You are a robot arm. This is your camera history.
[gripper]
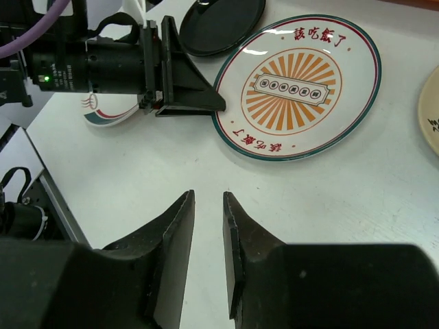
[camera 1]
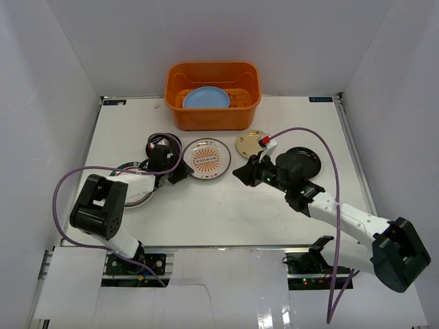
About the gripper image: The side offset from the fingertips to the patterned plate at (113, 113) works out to 18.5 cm left.
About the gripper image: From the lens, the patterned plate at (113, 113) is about 47.7 cm away.
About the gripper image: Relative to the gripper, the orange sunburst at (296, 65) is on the right.
